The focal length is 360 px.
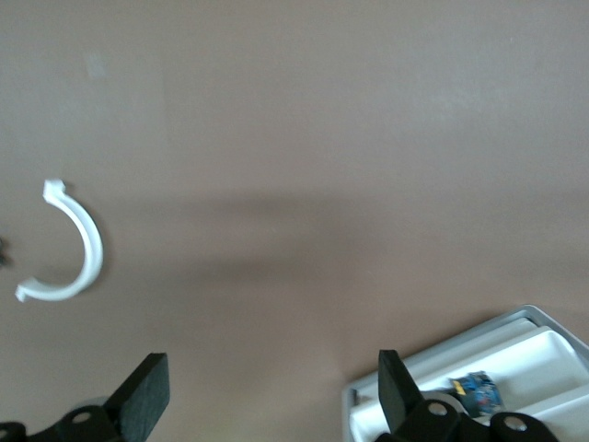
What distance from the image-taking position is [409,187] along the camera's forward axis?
0.453 metres

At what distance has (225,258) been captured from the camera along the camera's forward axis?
504 millimetres

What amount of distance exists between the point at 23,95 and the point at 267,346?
1.598ft

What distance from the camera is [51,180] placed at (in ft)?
1.658

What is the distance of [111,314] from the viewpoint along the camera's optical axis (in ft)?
1.796

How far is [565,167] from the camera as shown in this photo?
427mm

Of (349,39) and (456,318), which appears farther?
(456,318)

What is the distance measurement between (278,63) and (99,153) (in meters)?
0.273

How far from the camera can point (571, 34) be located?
395 millimetres

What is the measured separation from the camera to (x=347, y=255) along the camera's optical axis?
0.483 meters

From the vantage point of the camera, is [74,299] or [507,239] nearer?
[507,239]

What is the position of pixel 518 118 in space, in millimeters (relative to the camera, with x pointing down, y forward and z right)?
(-127, 420, 263)

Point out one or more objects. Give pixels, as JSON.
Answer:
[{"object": "cabinet", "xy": [442, 367]}]

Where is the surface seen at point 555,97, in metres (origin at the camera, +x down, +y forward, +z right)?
(-0.149, 0.411, 0.300)

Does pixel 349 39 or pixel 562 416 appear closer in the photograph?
pixel 562 416

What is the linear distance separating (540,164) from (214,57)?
42.1 cm

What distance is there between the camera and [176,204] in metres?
0.494

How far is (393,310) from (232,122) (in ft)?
1.095
